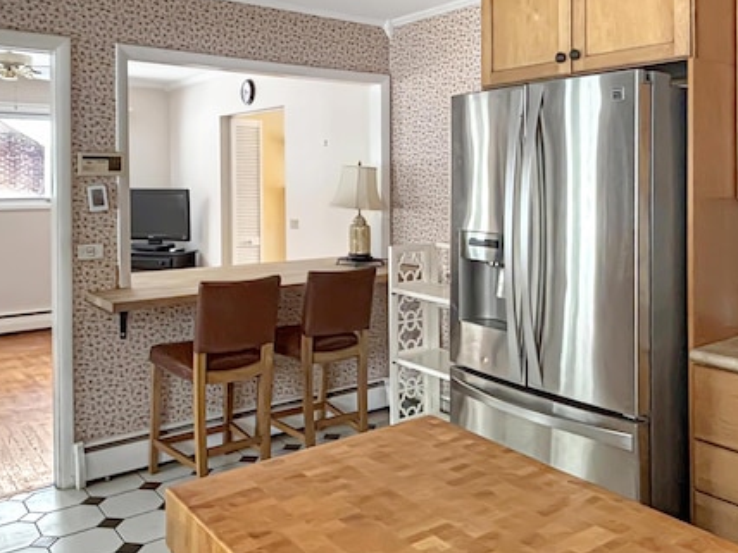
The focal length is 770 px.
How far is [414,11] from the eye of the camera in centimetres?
451

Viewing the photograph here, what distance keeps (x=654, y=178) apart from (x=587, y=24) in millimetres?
693

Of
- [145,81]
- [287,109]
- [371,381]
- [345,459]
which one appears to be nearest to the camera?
[345,459]

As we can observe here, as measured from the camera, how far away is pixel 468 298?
3.05m

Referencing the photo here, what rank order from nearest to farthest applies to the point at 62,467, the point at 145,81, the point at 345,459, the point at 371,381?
the point at 345,459 → the point at 62,467 → the point at 371,381 → the point at 145,81

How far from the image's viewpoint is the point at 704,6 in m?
2.43

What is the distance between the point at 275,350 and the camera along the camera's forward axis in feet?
13.5

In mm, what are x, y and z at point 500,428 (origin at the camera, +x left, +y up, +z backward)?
(-503, -578, -2879)

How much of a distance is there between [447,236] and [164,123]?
5.00 meters

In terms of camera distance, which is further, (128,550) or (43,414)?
(43,414)

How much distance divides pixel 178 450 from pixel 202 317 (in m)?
0.93

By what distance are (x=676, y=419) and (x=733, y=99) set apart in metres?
1.07

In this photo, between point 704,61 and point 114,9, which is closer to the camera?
point 704,61

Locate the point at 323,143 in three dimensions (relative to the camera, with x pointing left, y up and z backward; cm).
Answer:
(33, 97, -570)

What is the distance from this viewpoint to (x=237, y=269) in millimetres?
4670

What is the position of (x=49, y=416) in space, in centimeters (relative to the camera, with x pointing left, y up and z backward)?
(208, -91, -499)

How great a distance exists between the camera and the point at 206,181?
785cm

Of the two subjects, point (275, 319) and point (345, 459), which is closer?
point (345, 459)

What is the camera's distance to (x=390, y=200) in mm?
4910

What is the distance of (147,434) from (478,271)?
2097mm

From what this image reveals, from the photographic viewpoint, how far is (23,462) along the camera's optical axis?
13.5ft

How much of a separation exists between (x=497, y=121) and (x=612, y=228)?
644 mm

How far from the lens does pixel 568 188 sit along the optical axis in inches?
101
